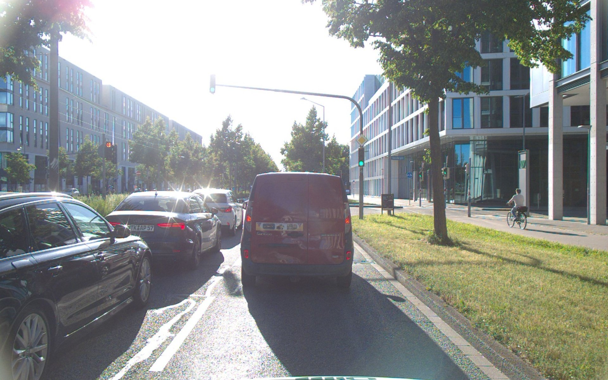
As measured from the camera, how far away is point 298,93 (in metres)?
23.4

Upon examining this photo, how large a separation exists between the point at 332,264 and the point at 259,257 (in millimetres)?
1077

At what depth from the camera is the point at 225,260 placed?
1084 cm

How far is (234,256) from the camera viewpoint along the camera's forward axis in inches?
451

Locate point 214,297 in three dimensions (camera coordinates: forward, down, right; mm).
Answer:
(7240, 1491, -1331)

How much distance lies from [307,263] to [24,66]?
12389mm

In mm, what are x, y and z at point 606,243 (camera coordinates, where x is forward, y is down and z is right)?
(15971, 1695, 9281)

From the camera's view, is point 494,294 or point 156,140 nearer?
point 494,294

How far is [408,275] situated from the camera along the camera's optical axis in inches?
341

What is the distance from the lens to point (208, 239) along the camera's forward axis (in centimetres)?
1074

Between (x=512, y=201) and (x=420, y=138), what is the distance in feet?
123

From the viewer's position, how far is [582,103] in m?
32.5

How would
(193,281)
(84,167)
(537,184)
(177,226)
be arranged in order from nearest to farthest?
(193,281) → (177,226) → (537,184) → (84,167)

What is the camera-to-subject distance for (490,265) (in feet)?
31.7

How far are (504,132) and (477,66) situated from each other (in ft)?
124

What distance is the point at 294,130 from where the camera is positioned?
227ft

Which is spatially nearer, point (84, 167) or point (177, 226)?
point (177, 226)

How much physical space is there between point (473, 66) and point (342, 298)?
861 centimetres

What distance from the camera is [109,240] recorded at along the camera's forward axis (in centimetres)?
540

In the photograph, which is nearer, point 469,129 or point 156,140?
point 469,129

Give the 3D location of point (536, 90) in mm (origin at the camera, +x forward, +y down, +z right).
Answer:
(32970, -5949, 14653)

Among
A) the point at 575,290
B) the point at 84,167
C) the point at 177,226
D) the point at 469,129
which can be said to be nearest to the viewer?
the point at 575,290

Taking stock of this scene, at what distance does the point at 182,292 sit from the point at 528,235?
48.6 ft
